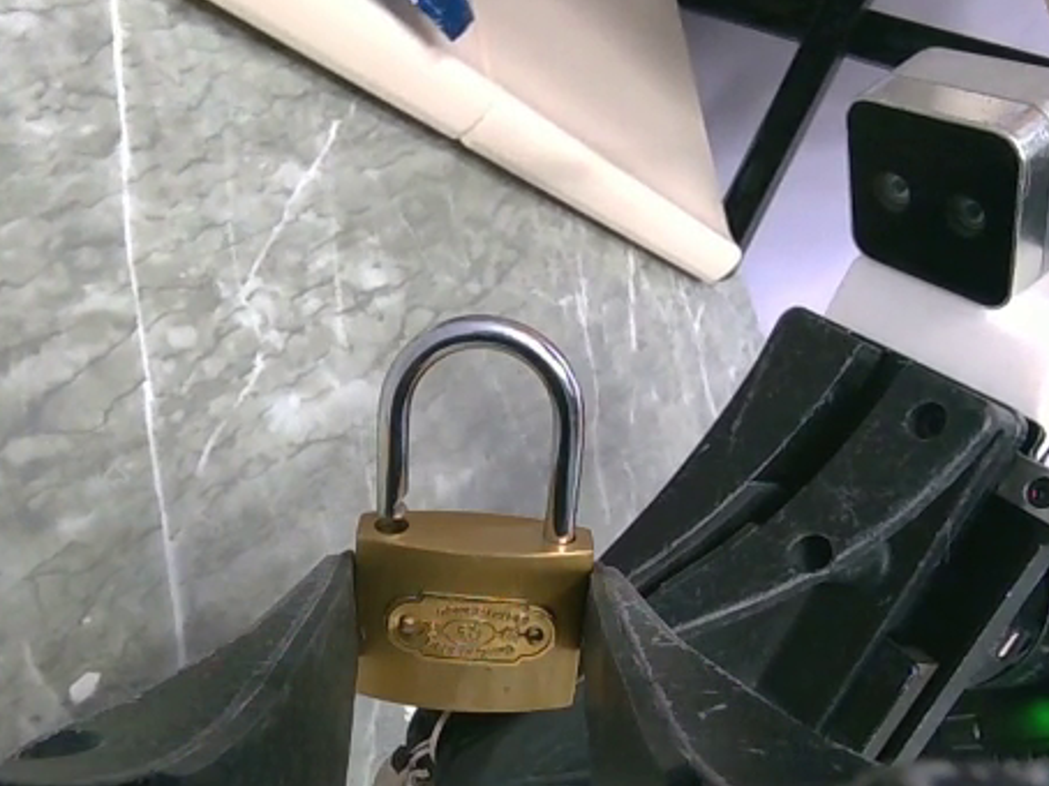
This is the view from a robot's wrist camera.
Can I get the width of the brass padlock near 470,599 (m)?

Approximately 0.033 metres.

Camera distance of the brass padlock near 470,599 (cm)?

Approximately 14.0 centimetres.

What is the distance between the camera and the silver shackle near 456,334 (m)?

The camera is 0.127 metres from the silver shackle near 456,334.

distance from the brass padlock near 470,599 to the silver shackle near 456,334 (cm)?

Approximately 4.1 centimetres.

